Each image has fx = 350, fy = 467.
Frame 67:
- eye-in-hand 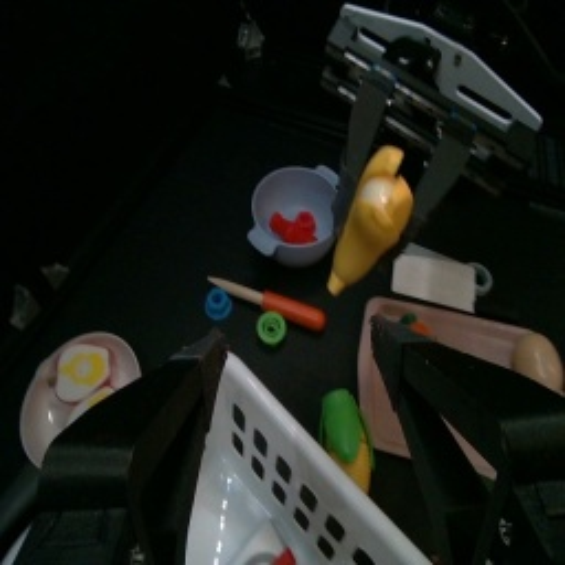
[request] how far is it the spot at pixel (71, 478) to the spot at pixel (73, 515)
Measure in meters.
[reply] Approx. 0.005 metres.
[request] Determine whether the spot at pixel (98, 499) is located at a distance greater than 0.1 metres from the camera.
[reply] No.
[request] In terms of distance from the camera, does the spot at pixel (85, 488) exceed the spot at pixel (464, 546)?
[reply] No.
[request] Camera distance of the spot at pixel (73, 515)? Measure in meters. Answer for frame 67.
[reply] Approx. 0.068 metres.
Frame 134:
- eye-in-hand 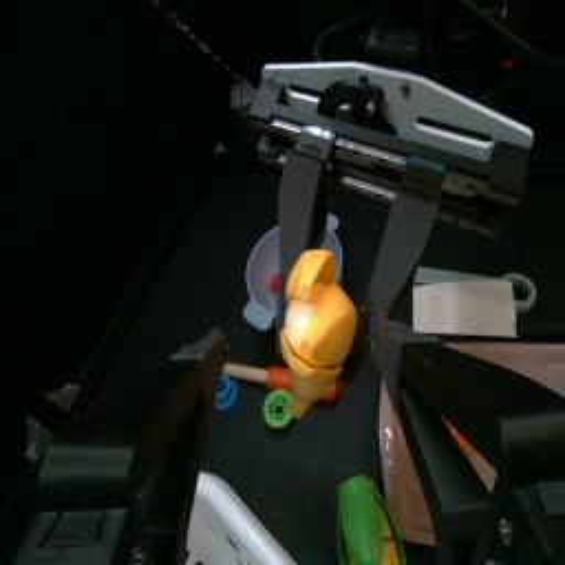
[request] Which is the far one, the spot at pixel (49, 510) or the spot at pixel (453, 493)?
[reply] The spot at pixel (453, 493).
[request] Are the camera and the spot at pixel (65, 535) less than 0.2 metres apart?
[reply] Yes.
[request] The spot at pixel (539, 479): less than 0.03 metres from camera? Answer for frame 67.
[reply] No.
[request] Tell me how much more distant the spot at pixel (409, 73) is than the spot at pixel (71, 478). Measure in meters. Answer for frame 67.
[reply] Approx. 0.145 metres.
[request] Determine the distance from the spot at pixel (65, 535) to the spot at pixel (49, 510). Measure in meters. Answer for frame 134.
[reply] Approx. 0.005 metres.
